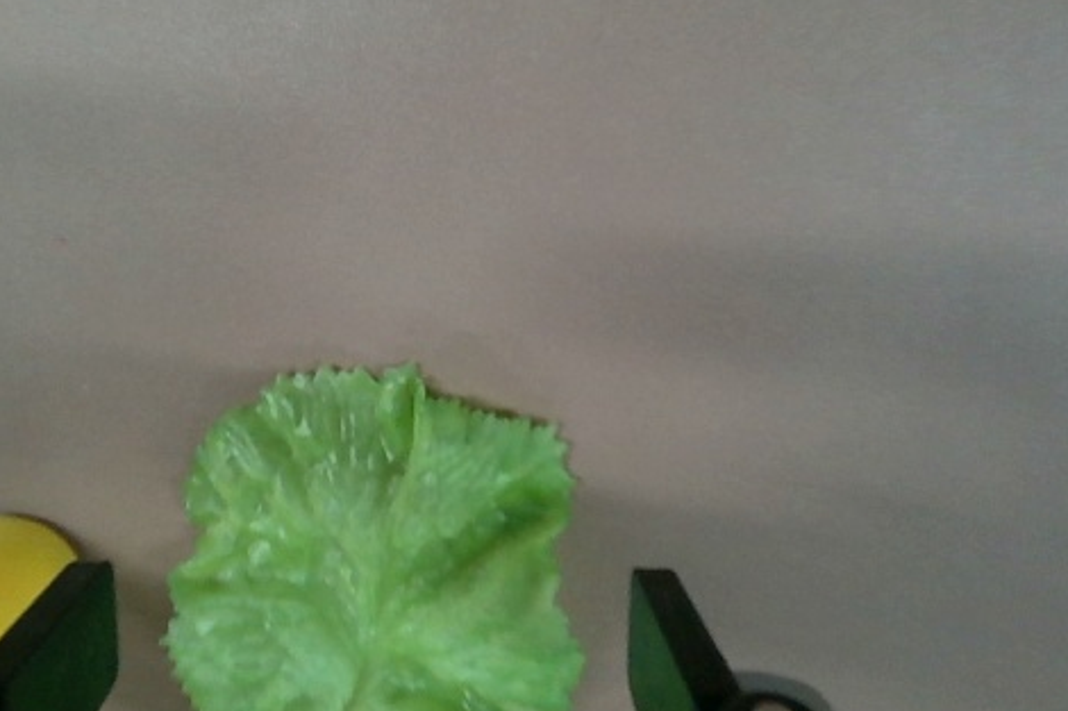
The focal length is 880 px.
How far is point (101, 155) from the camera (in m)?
0.24
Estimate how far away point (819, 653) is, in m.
0.25
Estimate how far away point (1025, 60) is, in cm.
21.6
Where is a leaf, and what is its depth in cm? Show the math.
Position in the image: (369, 625)
Endpoints: (173, 599), (557, 580)
Apparent size = √((557 − 173)² + (599 − 580)²) = 384 px
Real size ≈ 10.6 cm
Distance from the camera = focal length × real size / apparent size = 880 × 10.6 / 384 = 24.3 cm
